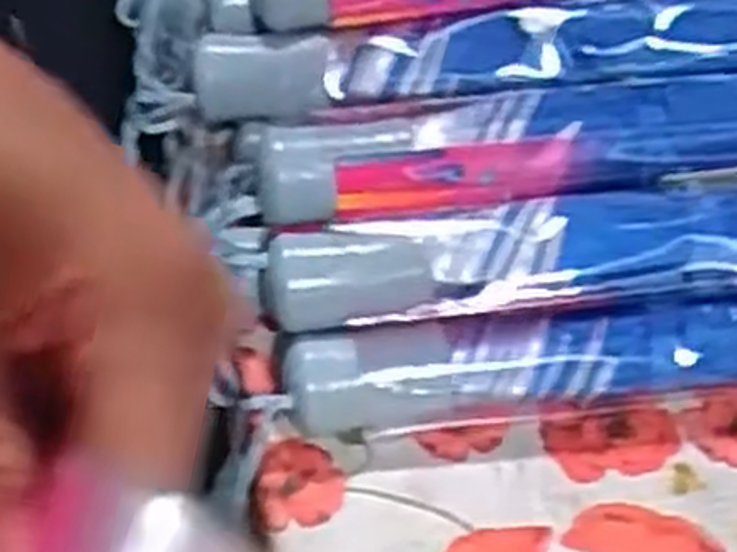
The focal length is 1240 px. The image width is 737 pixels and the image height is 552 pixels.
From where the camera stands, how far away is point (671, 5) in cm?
52.6

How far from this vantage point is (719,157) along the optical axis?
1.545ft

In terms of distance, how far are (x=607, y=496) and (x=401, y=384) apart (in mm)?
86

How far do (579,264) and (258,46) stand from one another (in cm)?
17.6

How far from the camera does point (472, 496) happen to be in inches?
17.66

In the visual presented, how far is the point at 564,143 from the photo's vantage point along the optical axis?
46.2cm

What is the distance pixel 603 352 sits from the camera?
46.3 cm

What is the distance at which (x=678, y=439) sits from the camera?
46.6 centimetres

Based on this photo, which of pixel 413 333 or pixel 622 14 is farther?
pixel 622 14

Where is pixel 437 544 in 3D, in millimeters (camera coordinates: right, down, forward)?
(24, 95, 436)

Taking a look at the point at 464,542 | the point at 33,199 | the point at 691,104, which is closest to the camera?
the point at 33,199

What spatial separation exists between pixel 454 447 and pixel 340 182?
10.9 centimetres

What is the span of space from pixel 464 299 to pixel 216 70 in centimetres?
15.7

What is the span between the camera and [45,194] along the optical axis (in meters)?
0.219

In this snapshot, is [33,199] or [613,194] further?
[613,194]

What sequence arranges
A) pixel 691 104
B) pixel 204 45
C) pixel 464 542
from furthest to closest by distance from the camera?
pixel 204 45 → pixel 691 104 → pixel 464 542

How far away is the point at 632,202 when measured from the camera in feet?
1.517

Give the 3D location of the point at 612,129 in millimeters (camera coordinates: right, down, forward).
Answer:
(92, -55, 470)

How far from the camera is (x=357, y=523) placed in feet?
1.445

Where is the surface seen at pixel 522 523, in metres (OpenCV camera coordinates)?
(0.055, 0.089, 0.442)

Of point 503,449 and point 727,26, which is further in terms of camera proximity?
point 727,26

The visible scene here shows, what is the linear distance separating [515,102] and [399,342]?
10.7 cm

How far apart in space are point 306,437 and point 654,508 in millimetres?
131
